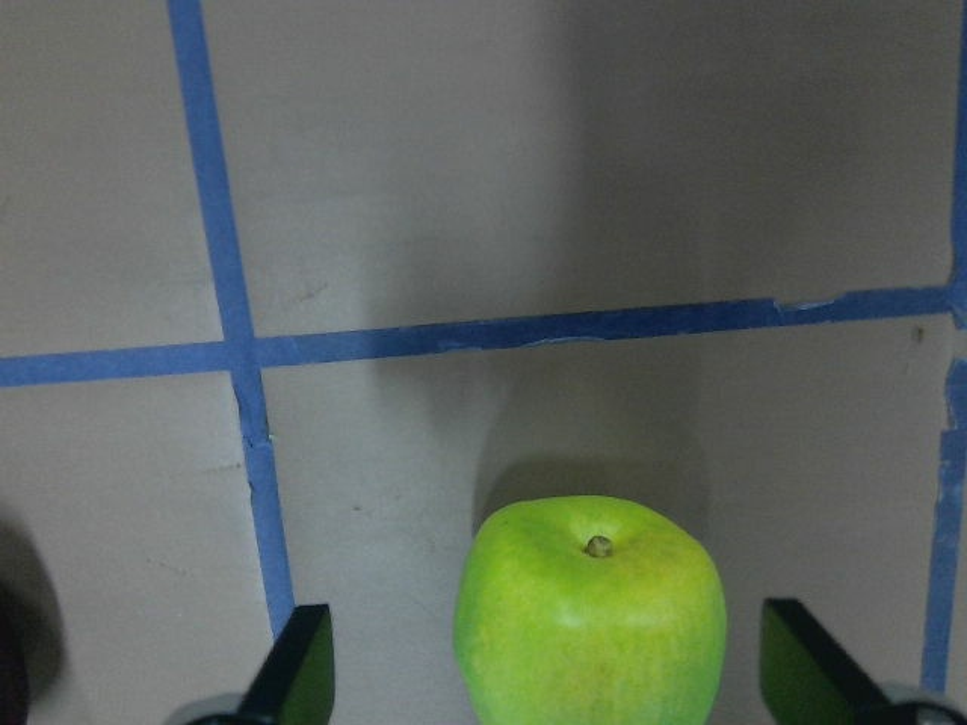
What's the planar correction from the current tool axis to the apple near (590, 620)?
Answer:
1.3 centimeters to the right, then 0.9 centimeters down
